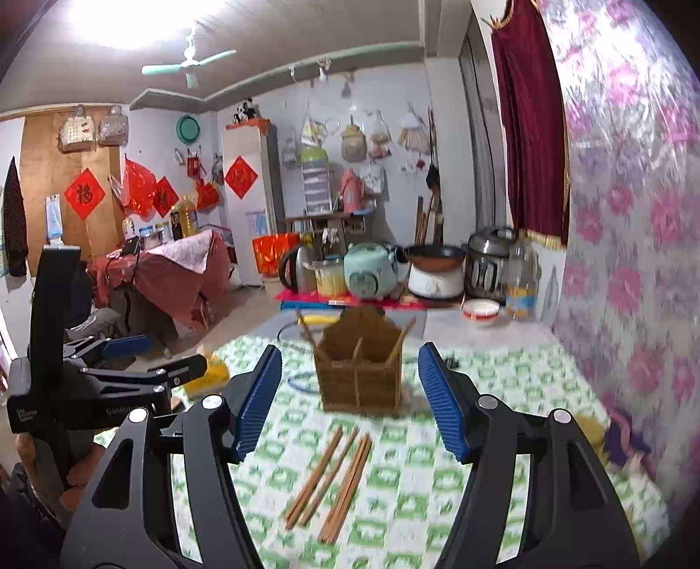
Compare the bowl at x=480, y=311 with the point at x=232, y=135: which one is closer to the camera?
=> bowl at x=480, y=311
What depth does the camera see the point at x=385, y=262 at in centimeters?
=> 104
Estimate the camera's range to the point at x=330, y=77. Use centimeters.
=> 218
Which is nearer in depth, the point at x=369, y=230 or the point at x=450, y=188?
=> point at x=450, y=188
